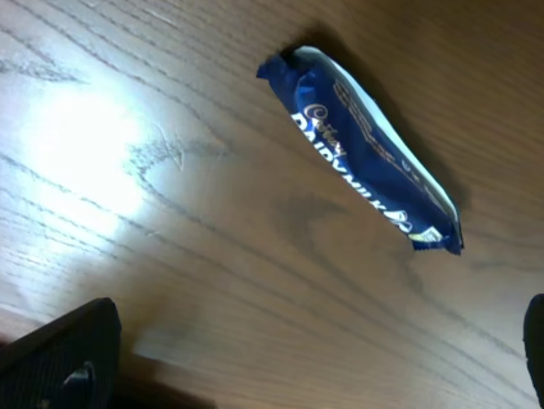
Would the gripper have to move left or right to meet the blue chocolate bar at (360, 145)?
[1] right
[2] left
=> 1
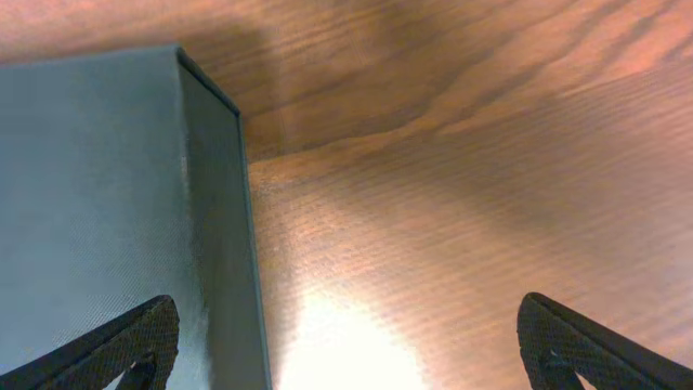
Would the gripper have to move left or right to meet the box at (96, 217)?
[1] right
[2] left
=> 2
